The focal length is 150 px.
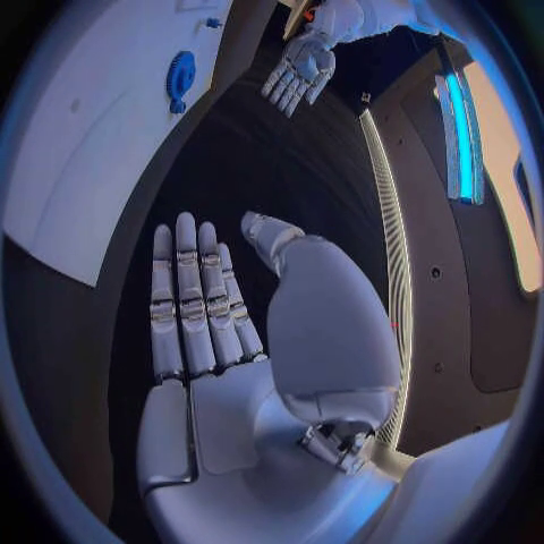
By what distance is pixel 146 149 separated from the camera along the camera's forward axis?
146 millimetres

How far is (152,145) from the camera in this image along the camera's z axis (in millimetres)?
156

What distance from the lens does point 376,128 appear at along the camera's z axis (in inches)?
66.59
